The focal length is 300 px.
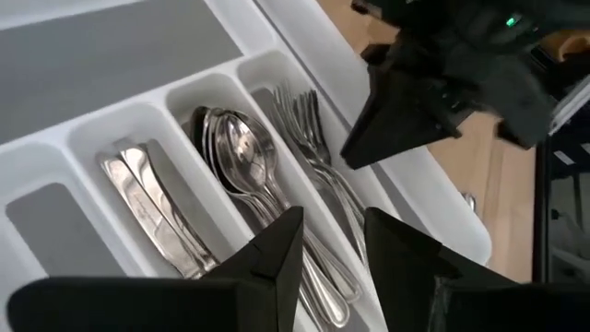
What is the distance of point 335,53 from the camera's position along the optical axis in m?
0.30

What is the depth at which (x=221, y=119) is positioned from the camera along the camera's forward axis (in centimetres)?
21.3

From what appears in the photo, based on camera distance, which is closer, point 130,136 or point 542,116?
point 542,116

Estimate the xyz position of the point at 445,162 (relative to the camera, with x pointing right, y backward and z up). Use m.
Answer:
(0.184, -0.368, 0.008)

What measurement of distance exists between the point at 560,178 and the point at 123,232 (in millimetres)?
847

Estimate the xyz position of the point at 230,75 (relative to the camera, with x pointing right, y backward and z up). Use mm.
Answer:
(-51, -230, 73)

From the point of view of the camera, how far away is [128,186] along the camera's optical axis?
0.689 feet

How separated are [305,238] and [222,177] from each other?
8.2cm

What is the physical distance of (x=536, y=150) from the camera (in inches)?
18.61

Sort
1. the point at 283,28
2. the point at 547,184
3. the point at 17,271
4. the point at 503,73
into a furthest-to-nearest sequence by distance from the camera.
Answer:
the point at 547,184 > the point at 283,28 > the point at 17,271 > the point at 503,73

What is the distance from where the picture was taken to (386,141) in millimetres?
216

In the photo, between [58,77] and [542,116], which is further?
[58,77]

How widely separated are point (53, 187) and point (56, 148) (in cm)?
4.2

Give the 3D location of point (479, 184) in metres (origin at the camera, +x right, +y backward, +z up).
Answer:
(0.234, -0.381, -0.020)

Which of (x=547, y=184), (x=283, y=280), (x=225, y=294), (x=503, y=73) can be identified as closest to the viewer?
(x=225, y=294)

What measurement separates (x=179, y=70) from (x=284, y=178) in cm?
13.5

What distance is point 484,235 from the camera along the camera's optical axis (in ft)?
0.91

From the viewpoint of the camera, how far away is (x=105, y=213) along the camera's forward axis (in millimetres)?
169

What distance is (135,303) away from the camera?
0.115ft

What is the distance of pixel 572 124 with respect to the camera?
566mm

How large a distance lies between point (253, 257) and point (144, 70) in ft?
0.79

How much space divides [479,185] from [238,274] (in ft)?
1.32
